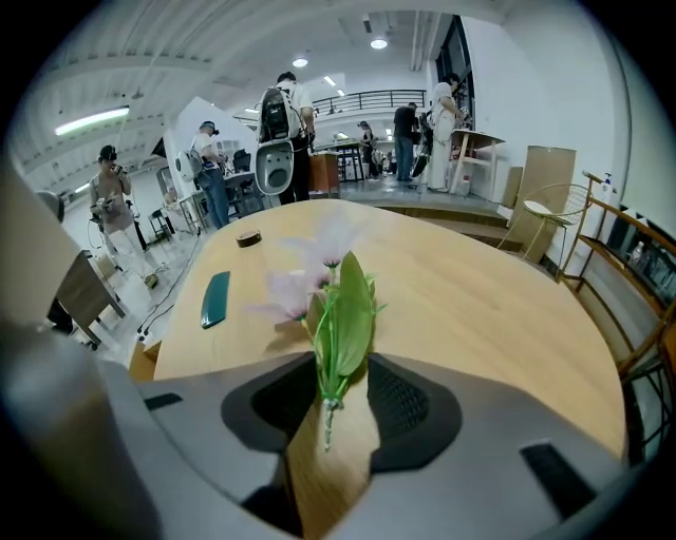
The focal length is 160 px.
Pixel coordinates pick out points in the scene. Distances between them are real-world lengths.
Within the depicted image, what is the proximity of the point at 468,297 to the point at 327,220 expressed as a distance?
32.6 cm

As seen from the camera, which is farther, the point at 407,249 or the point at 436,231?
the point at 436,231

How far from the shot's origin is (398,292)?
16.1 cm

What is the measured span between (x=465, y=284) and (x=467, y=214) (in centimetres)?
167.9

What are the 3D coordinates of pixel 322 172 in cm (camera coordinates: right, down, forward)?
(-18.7, -99.9, 140.9)

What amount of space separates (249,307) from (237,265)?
0.125 metres

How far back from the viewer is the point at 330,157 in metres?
1.402

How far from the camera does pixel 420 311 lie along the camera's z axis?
13.7cm

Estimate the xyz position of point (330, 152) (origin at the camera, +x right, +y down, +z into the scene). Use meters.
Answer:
(-0.118, -1.235, 1.389)

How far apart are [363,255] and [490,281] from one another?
171 millimetres

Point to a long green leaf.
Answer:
[350, 300]

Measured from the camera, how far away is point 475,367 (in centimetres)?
8.7

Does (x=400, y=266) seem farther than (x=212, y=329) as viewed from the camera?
Yes

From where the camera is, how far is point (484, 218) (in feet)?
4.037

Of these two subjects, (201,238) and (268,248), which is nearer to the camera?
(268,248)

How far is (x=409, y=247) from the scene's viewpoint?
235 mm

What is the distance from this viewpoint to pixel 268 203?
2.280 m

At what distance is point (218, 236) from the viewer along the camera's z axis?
0.418 m
